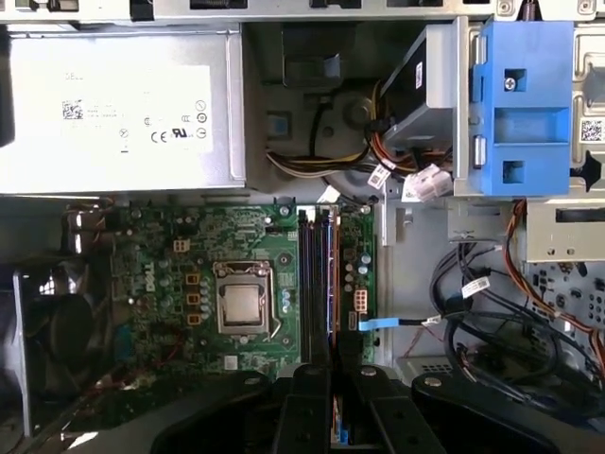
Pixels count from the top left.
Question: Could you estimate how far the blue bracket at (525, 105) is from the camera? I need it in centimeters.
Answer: Approx. 17.6 centimeters.

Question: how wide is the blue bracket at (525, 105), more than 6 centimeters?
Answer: Nope.

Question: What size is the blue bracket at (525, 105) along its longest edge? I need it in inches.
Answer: Approx. 3.2 inches.

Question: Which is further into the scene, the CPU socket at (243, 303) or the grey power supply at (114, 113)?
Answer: The CPU socket.

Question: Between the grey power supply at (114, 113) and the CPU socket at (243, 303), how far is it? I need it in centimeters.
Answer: Approx. 19.7 centimeters.

